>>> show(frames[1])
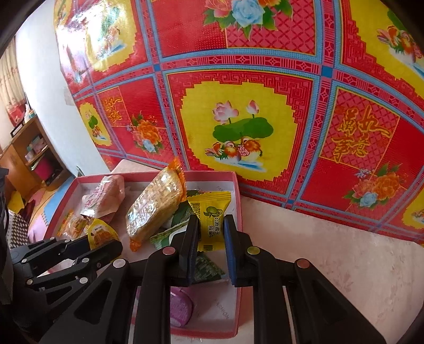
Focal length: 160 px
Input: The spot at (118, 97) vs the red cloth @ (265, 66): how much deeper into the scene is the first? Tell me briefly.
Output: 81 mm.
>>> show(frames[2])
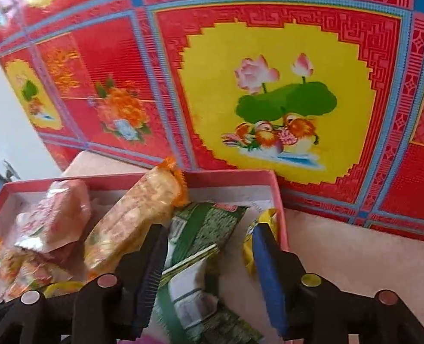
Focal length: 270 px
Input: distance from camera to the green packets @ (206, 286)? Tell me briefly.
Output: About 129 mm from the camera.
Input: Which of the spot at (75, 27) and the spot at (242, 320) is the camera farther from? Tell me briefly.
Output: The spot at (75, 27), I'd say.
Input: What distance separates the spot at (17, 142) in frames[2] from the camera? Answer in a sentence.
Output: The camera is 479 mm from the spot at (17, 142) in frames[2].
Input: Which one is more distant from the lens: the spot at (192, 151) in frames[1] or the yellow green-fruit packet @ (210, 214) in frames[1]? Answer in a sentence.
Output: The spot at (192, 151) in frames[1] is the farther one.
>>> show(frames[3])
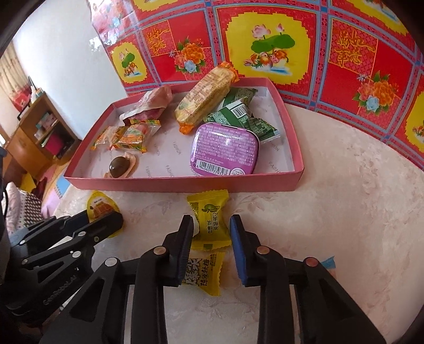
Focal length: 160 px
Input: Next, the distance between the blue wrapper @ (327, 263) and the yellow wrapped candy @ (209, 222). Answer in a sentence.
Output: My estimate is 103 mm.
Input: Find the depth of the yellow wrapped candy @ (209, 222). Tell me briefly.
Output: About 116 mm from the camera.
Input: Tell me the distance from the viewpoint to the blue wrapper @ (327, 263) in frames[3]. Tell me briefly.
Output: Somewhere near 93 mm.
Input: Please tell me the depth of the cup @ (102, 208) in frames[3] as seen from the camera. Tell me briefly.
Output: 130 mm or so.
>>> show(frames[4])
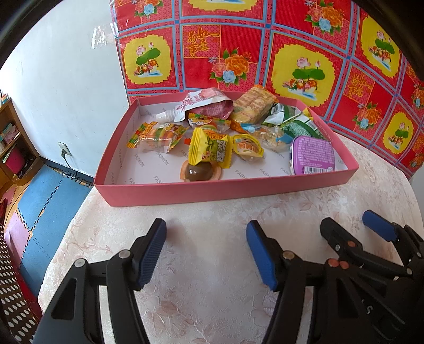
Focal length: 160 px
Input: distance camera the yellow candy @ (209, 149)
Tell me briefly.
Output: 133 mm.
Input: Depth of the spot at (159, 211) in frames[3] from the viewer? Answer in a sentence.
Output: The depth is 144 mm.
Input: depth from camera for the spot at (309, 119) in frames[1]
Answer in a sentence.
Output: That's 105 mm.
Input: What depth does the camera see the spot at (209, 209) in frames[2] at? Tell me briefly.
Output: Close to 171 mm.
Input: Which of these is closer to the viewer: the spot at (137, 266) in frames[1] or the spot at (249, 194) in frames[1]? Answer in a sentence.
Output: The spot at (137, 266) in frames[1] is in front.
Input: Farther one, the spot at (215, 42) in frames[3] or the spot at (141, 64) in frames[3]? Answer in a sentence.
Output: The spot at (141, 64) in frames[3] is the farther one.
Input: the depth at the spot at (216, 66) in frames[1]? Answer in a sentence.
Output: It's about 108 mm away.
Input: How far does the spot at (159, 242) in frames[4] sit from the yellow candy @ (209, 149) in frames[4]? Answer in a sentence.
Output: The distance is about 82 mm.
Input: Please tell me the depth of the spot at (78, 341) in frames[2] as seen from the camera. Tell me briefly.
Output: Roughly 50 mm.
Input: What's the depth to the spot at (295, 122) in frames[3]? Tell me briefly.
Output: About 182 mm.
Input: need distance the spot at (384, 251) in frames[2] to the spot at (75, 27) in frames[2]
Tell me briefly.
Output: Just about 278 mm.
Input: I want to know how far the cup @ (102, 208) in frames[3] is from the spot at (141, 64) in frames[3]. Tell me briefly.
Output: Roughly 293 mm.
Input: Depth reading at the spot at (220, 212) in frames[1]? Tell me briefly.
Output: Depth: 115 mm.
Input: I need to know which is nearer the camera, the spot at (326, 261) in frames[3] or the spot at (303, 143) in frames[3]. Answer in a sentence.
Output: That's the spot at (326, 261) in frames[3].
